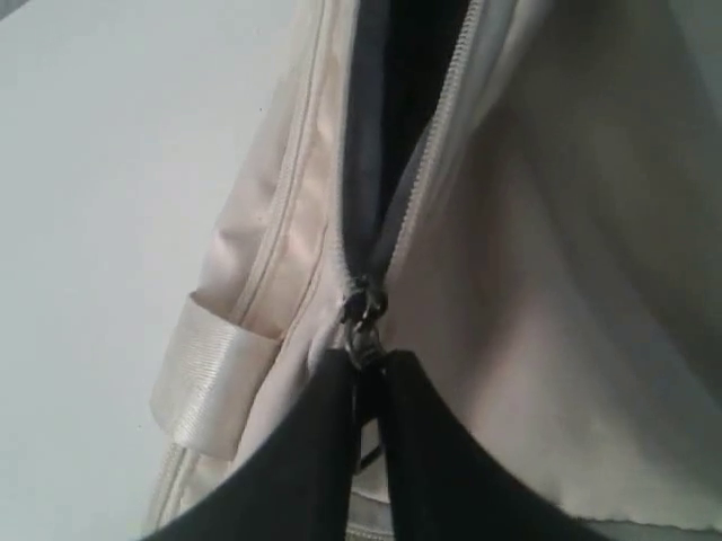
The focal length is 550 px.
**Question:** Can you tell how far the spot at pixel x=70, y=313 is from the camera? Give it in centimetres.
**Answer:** 39.1 centimetres

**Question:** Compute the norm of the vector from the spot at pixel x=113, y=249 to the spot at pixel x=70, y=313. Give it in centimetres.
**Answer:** 5.3 centimetres

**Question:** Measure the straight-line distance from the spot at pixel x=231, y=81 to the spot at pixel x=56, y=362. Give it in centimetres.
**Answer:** 23.0 centimetres

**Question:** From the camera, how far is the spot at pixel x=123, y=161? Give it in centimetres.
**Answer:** 40.3 centimetres

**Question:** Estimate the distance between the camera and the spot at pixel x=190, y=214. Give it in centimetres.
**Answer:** 38.7 centimetres

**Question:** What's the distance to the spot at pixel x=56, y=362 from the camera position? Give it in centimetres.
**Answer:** 38.6 centimetres

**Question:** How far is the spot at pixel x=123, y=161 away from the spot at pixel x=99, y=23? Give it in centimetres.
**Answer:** 11.4 centimetres

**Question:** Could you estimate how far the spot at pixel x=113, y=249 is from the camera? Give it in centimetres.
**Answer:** 39.3 centimetres

